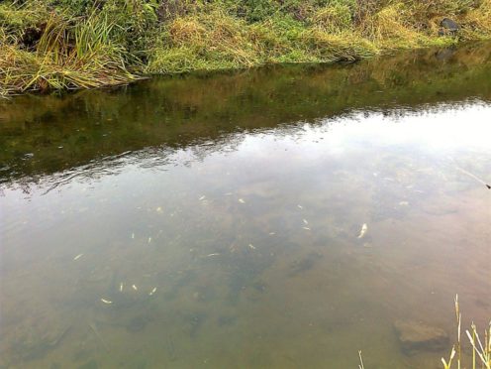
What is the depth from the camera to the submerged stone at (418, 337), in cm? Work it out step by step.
Opposite edges: (397, 337), (448, 337)
Actual span across the view ≈ 29.4 cm
Apparent span = 448 − 397 = 51 px
Focal length ≈ 410 px
Distance = focal length × actual span / apparent span = 410 × 29.4 / 51 = 236.4 cm
